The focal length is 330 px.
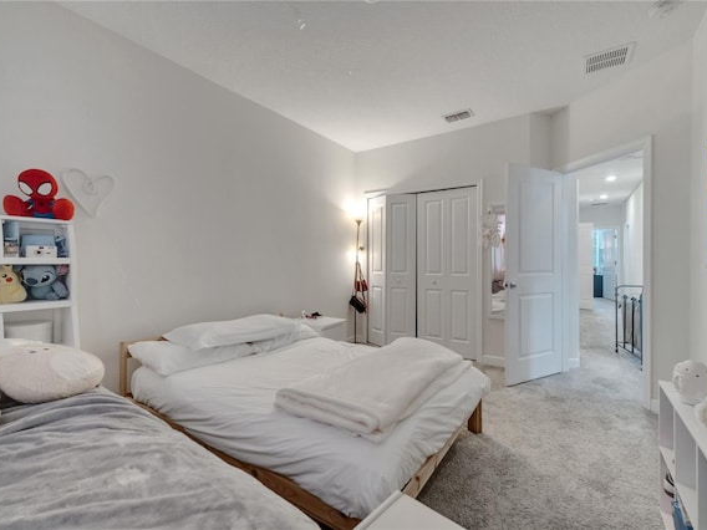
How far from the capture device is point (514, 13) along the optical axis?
6.82 ft

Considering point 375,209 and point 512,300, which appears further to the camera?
point 375,209

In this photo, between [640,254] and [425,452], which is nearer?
[425,452]

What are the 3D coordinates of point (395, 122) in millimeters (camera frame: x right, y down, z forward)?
(480, -1623, 3772)

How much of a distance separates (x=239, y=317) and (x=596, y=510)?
110 inches

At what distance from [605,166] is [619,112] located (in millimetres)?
2586

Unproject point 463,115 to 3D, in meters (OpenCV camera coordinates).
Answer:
(1.20, -1.62, 3.57)

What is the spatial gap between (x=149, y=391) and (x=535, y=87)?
3833 mm

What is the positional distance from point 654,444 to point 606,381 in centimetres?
126

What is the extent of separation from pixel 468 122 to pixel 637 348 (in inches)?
141

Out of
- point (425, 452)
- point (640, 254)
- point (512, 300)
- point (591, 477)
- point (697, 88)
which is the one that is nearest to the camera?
point (425, 452)

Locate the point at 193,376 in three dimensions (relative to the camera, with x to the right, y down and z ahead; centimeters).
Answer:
(-95, 66, 200)

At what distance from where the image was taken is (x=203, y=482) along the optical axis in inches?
34.9

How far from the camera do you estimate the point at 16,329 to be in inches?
70.7

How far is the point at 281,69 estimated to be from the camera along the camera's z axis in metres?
2.72

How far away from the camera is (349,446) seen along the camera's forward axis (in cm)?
130

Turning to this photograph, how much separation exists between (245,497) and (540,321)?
336cm

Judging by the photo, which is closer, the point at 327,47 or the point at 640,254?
the point at 327,47

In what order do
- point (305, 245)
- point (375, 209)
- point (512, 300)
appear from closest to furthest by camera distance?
1. point (512, 300)
2. point (305, 245)
3. point (375, 209)

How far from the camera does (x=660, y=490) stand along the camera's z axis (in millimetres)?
1582

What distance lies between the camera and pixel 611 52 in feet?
8.17

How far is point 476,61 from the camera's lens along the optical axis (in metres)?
2.58

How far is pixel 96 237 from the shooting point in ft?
7.28
